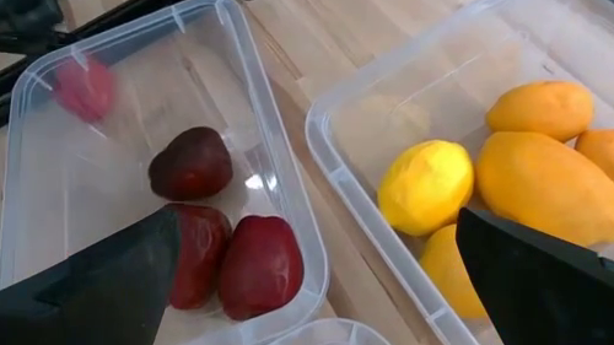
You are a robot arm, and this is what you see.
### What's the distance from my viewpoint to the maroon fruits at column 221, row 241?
About 32.0 cm

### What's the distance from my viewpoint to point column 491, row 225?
About 9.5 cm

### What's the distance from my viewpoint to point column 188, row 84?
About 46.4 cm

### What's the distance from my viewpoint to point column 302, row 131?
About 41.0 cm

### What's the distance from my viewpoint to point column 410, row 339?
About 31.7 cm

